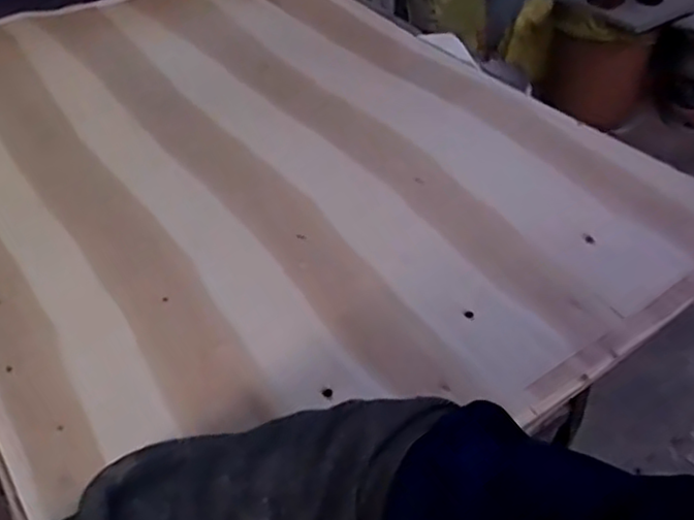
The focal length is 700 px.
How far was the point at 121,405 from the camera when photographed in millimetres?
715

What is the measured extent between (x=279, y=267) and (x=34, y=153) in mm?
480

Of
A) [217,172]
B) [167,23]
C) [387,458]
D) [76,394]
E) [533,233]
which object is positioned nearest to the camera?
[387,458]

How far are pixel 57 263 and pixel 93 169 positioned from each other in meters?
0.203

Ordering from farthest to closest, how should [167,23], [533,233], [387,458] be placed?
[167,23], [533,233], [387,458]

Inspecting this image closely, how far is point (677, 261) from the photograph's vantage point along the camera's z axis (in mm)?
828

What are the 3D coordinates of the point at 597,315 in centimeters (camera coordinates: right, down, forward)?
(28.2, 6.2, 77.8)

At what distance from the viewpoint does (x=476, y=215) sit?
2.981 feet

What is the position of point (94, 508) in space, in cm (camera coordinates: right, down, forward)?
(-11.3, 11.1, 31.6)

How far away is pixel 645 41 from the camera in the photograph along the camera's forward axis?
7.486 ft

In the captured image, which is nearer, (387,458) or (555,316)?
(387,458)

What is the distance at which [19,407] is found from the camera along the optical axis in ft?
2.319

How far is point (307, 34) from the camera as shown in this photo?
50.47 inches

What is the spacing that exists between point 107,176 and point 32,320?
0.923 ft

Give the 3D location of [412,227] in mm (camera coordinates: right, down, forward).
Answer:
(83, -41, 874)

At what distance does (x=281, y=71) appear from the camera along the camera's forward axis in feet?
4.011

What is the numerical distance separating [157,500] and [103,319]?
1.689 ft

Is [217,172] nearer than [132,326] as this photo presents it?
No

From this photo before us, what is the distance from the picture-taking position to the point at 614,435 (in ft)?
5.320

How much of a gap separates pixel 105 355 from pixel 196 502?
48.6 cm

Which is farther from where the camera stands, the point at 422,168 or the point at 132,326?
the point at 422,168

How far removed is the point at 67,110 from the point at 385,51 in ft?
1.865

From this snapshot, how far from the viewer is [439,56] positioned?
4.199 ft
